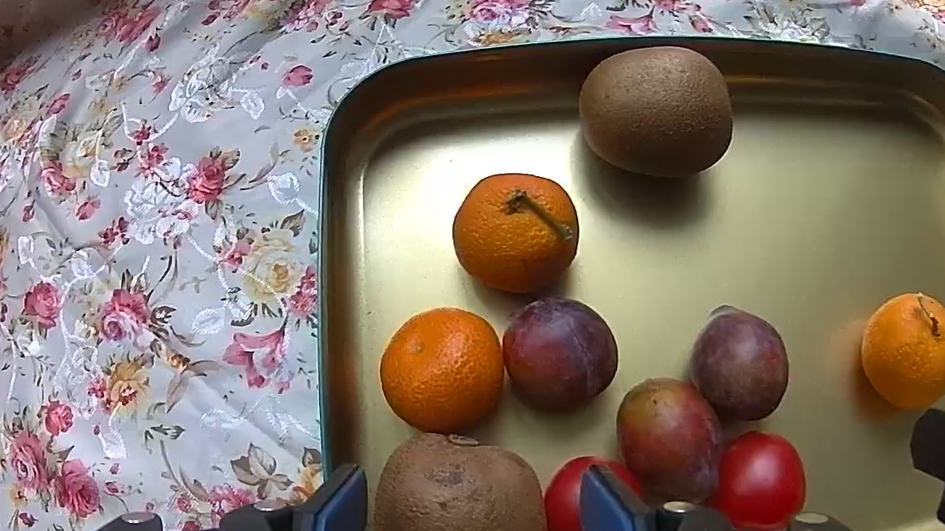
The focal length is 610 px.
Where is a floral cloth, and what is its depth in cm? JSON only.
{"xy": [97, 32], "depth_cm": 28.4}
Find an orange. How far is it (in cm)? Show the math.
Pixel: (517, 223)
Edge pixels: (453, 233), (578, 233)
Size in the image = 578 - 453 = 125 px
Real size: about 4.2 cm
Distance = focal length * real size / size in the image = 610 * 4.2 / 125 = 20.5 cm
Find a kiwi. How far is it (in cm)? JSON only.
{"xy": [653, 110], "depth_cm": 19.5}
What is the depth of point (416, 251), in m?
0.228
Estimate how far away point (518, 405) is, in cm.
21.0
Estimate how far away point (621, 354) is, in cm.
21.3
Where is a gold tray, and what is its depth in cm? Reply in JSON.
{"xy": [865, 179], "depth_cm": 22.4}
